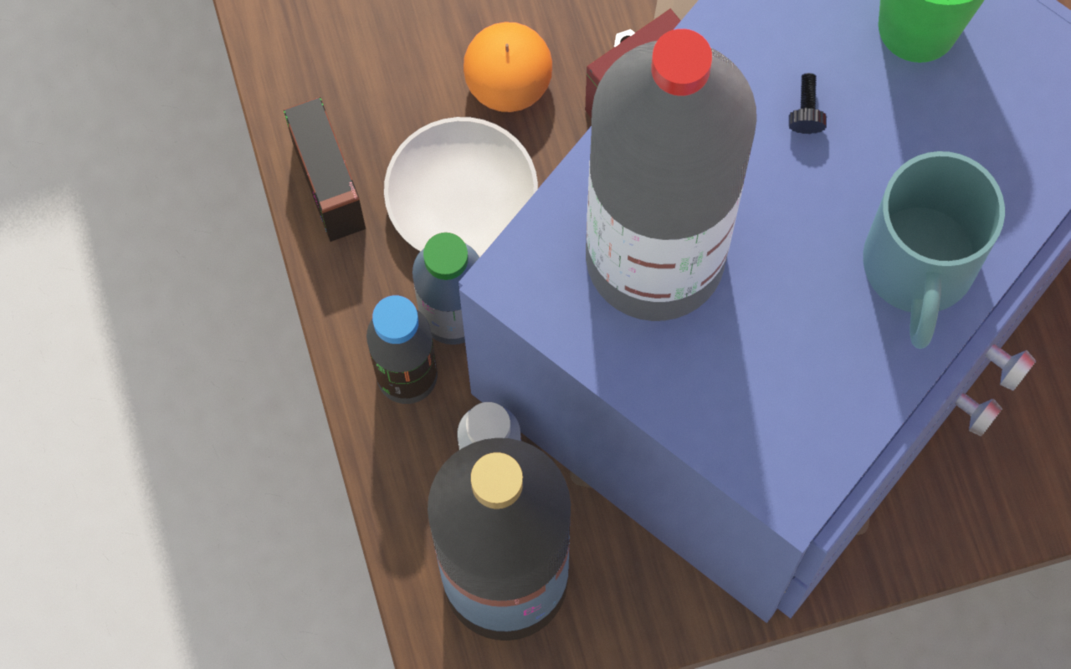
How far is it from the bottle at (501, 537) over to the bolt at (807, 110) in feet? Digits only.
1.1

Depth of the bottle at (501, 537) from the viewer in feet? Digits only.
4.7

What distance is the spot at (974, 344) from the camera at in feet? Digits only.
4.9

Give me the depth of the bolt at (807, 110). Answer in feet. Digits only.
4.9

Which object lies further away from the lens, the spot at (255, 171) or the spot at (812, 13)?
spot at (255, 171)

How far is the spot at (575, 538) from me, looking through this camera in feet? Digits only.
5.6

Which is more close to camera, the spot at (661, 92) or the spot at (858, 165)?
spot at (661, 92)

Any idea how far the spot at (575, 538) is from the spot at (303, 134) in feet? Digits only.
1.1

